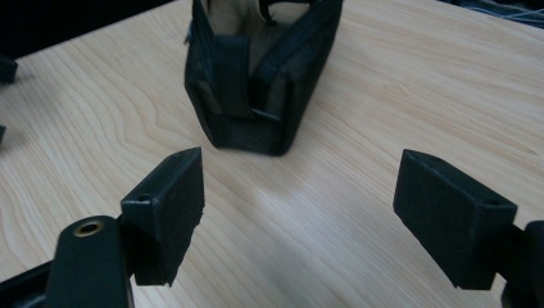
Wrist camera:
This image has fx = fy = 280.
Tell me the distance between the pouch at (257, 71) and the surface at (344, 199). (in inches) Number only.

3.6

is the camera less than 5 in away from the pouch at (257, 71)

Nope

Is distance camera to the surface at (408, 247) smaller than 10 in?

Yep

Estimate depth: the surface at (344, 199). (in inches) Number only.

6.7

